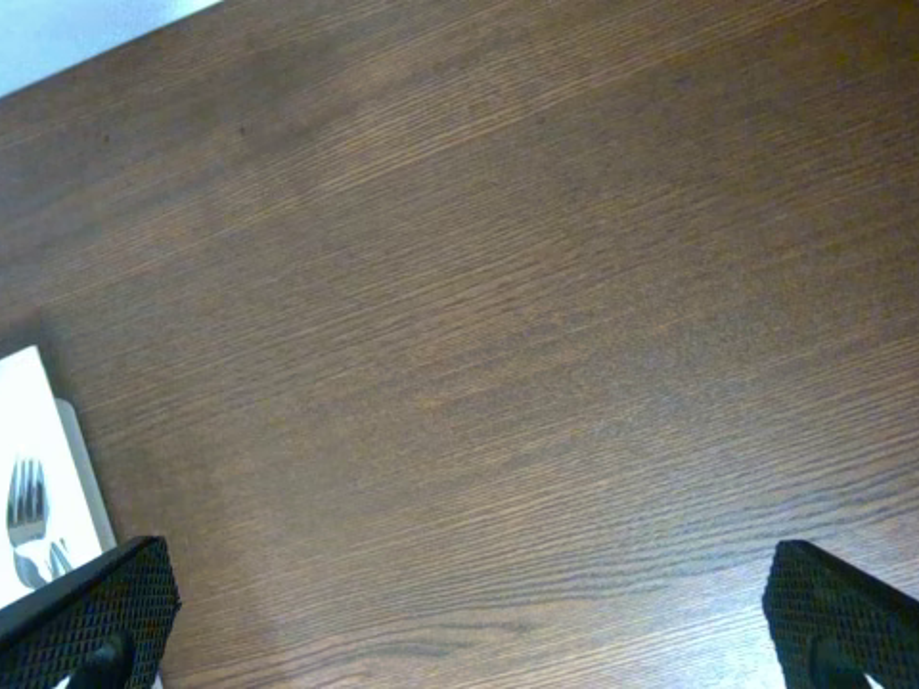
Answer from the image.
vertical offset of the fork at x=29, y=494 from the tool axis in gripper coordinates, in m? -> down 0.160 m
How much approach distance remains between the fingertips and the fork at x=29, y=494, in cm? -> 21.8 cm
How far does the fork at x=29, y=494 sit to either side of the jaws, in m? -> left 0.256 m
